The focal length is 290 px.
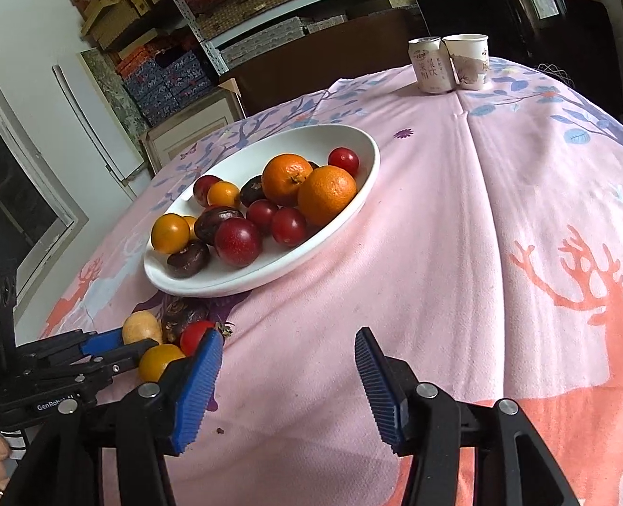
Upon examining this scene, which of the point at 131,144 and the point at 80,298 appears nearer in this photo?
the point at 80,298

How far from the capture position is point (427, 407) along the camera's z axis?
0.068 meters

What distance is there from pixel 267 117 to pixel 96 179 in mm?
1149

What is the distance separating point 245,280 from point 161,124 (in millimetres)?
1514

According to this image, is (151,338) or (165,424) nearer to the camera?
(165,424)

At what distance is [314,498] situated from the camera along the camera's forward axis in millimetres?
99

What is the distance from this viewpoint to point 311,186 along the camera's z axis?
20.7 centimetres

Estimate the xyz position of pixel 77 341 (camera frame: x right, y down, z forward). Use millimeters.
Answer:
(-197, 75, 181)

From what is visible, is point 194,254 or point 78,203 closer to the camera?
point 194,254

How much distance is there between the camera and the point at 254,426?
14.1cm

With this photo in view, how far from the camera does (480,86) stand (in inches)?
13.34

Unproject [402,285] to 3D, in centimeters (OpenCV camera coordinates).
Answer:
(5.6, 2.0, 17.5)

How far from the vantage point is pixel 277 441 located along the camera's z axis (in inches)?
5.08

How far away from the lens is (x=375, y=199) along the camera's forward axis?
24.3 centimetres

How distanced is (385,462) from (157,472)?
0.101 meters

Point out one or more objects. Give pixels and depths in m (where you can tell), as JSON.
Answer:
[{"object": "cherry tomato", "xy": [195, 336]}, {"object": "yellow round fruit", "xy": [141, 327], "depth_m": 0.189}, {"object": "small orange", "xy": [160, 360]}, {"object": "can", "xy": [429, 64], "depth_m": 0.351}, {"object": "pink deer tablecloth", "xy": [502, 245], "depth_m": 0.159}, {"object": "white plate", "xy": [364, 188], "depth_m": 0.201}]

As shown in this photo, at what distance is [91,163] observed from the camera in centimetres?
113.2

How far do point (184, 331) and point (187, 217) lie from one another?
0.457 feet
